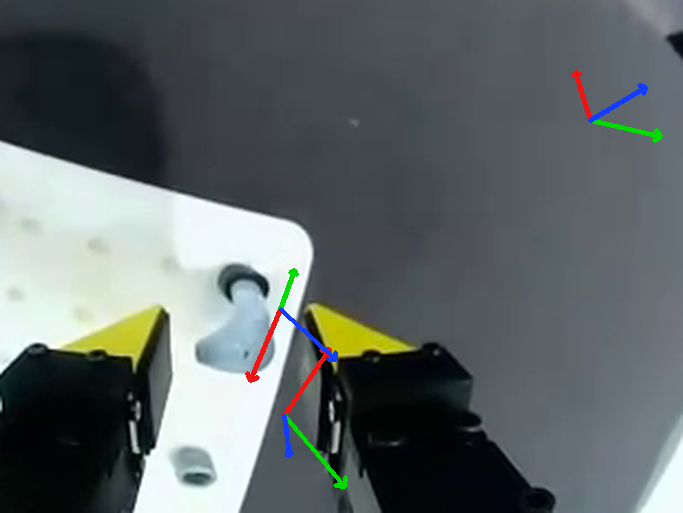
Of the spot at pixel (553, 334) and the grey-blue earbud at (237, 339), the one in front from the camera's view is the grey-blue earbud at (237, 339).
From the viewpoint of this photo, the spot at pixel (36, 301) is 11 cm away.
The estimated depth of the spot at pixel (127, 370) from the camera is 8 cm.
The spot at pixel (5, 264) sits 10 cm from the camera.
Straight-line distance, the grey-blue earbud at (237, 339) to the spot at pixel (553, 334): 15 cm.
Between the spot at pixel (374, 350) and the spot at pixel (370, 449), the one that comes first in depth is the spot at pixel (370, 449).
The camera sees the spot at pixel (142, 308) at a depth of 12 cm.
